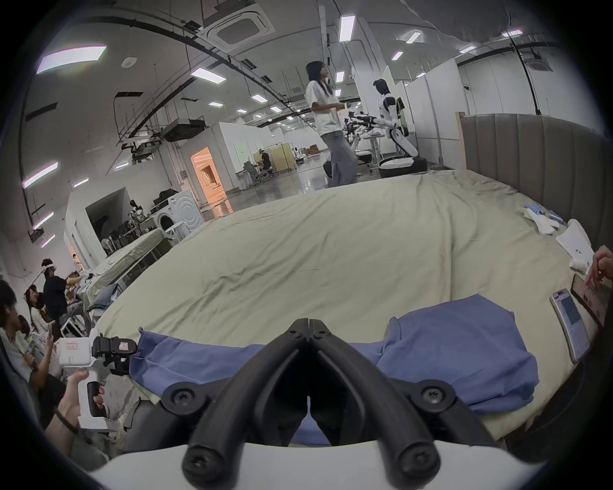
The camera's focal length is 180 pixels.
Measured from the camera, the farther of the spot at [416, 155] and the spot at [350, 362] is the spot at [416, 155].
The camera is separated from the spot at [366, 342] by 0.22 metres.
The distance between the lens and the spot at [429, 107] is 2.13 metres.
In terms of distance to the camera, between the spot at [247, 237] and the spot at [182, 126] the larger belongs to the spot at [182, 126].
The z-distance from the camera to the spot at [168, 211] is 2.19 metres.
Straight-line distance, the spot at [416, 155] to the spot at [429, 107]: 1.37 metres.
